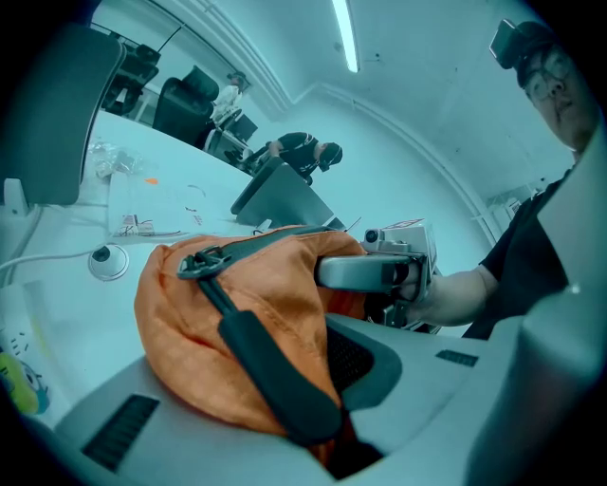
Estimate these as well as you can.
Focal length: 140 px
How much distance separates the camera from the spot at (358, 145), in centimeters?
Approximately 211.0 centimeters.
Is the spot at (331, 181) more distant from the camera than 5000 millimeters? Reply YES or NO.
NO
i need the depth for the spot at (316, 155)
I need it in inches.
It's about 42.8 inches away.
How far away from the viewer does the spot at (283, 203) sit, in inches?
It's roughly 20.2 inches from the lens.
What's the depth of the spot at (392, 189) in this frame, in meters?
I'd say 2.030 meters.
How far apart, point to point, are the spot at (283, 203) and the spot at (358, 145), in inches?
I'd say 95.8 inches.
